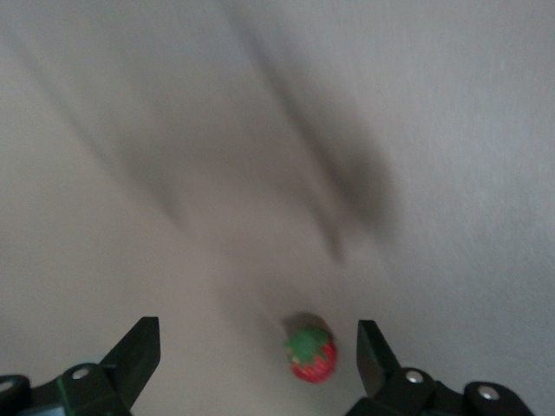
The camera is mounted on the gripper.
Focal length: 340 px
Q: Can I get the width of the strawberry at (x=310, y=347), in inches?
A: ~1.1 in.
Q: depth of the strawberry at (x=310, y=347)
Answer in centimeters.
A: ~20.5 cm.
